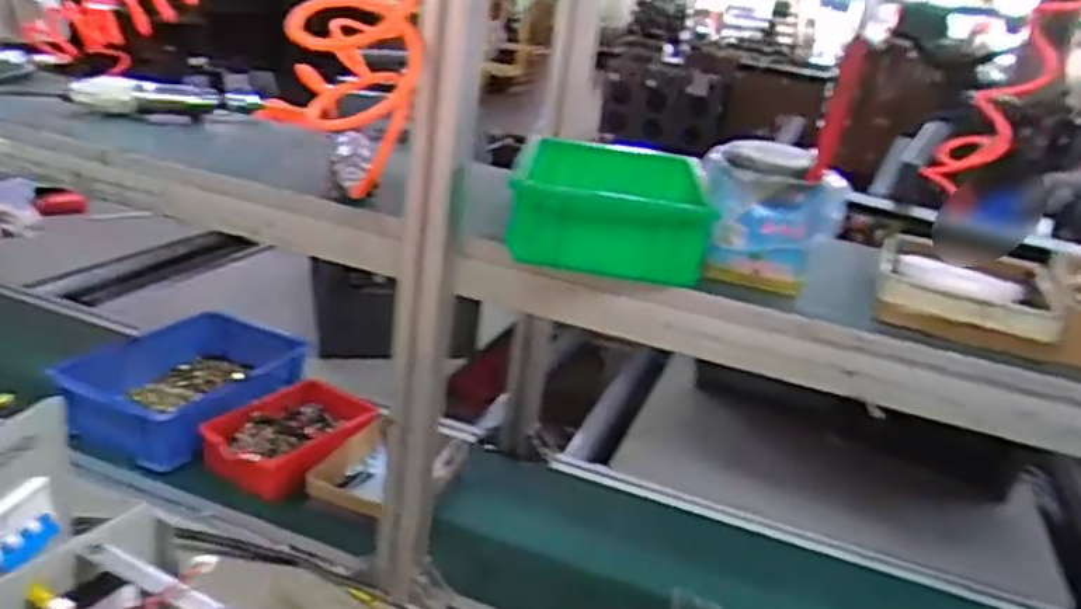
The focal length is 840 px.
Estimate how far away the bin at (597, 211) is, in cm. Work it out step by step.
Edges: (507, 184), (715, 216)
Physical size ≈ 20.1 cm
Apparent size = √((715 − 507)² + (216 − 184)²) = 210 px
Depth = focal length × physical size ÷ apparent size = 840 × 20.1 ÷ 210 = 80.4 cm
